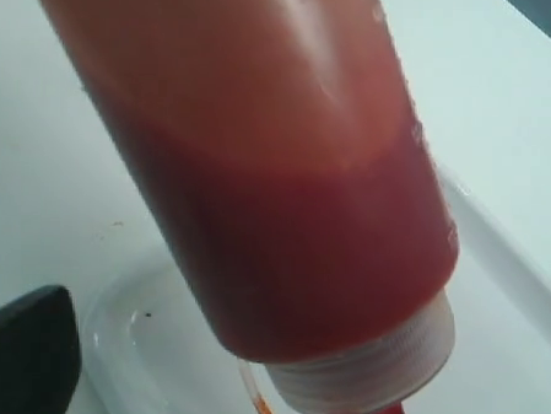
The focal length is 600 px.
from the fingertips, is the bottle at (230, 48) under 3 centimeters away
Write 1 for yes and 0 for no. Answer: 0
